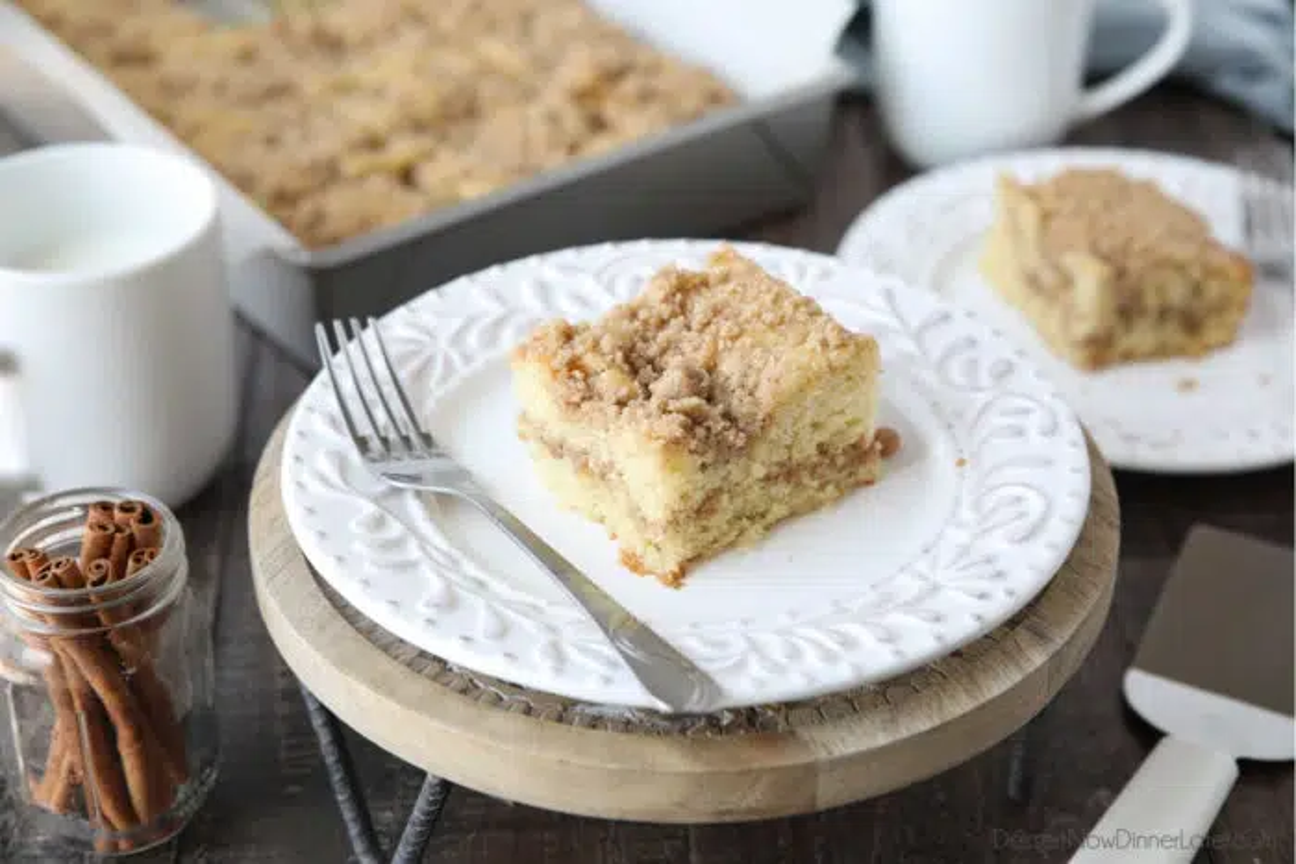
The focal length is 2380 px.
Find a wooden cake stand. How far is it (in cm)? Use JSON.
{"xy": [680, 750], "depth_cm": 57.6}
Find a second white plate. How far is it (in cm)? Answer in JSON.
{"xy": [1122, 396], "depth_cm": 81.2}
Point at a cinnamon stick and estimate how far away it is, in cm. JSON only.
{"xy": [117, 707], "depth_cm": 64.1}
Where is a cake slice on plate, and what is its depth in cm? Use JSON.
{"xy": [702, 411], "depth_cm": 62.8}
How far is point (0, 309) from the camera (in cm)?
72.1
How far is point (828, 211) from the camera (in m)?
0.95
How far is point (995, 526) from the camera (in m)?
0.63
